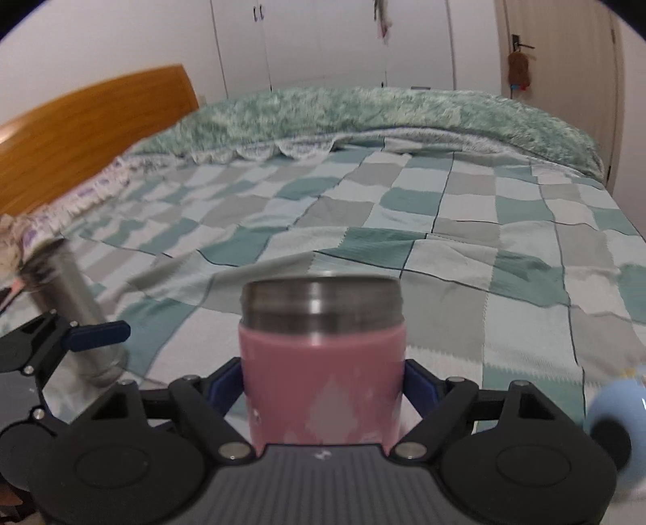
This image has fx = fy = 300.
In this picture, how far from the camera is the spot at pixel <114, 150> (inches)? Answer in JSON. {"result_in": 47.5}
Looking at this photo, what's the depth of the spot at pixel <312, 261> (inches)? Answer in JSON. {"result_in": 13.9}
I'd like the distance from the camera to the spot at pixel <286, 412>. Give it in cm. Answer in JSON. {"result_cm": 10.2}
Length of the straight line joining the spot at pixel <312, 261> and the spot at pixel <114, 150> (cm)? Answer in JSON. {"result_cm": 160.3}
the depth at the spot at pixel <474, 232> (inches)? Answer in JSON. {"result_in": 15.1}
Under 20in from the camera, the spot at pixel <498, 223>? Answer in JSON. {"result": true}
